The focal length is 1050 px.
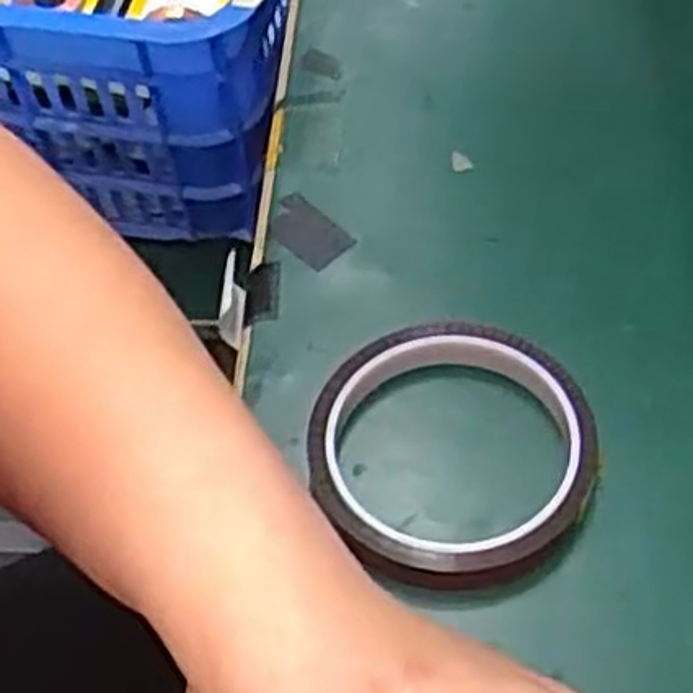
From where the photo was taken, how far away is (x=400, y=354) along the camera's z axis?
0.36 m

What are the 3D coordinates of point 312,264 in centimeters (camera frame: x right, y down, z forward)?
(-1.3, -3.1, 40.6)

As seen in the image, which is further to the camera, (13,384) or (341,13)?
(341,13)

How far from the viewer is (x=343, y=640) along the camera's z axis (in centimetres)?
24.4

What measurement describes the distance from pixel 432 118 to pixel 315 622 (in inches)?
10.54

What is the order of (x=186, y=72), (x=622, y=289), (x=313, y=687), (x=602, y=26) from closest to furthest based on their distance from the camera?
(x=313, y=687)
(x=622, y=289)
(x=602, y=26)
(x=186, y=72)

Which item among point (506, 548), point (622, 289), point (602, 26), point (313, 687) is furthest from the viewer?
point (602, 26)

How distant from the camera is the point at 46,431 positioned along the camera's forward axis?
28.7 cm

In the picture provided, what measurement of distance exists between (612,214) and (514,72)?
0.315ft

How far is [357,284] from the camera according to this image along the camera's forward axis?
0.40 m

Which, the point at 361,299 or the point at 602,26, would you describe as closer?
the point at 361,299

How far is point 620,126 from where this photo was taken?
433 millimetres

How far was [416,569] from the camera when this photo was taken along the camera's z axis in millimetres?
315

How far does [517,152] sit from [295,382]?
5.75 inches

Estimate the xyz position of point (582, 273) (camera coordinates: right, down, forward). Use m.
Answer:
(0.092, -0.028, 0.398)

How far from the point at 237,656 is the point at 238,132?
0.43m

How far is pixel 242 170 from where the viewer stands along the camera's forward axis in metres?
0.65

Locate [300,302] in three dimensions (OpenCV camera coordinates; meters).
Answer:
(-0.016, -0.017, 0.394)

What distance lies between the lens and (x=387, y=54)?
478 mm

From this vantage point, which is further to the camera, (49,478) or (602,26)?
(602,26)

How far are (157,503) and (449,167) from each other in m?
0.22

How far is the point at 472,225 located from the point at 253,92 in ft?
0.79

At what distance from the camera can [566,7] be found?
0.48 m
